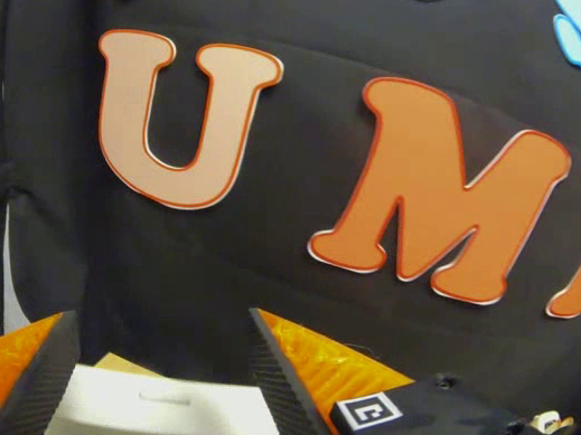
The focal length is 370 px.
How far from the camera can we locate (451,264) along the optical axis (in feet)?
1.643

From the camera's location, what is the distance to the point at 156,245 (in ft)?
2.003

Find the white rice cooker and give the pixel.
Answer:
(159,423)

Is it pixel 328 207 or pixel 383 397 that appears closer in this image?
pixel 383 397

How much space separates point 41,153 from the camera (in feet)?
2.001

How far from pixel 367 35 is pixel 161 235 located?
499 millimetres

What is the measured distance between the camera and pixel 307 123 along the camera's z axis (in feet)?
1.609

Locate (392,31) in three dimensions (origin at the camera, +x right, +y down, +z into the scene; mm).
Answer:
(166, -275, 429)

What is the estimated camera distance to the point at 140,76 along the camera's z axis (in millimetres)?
527

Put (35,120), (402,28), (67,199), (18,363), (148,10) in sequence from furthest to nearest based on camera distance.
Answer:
(67,199)
(35,120)
(148,10)
(402,28)
(18,363)

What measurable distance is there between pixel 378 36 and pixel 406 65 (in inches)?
2.32

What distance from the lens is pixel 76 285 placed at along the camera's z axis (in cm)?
78.7

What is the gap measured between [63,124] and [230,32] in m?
0.417

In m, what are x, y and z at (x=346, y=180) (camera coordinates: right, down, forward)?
(0.081, -0.056, 0.503)

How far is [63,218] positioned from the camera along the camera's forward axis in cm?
69.3

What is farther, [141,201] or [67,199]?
[67,199]

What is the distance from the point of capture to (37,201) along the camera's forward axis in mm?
659

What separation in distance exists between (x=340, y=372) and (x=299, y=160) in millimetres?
427
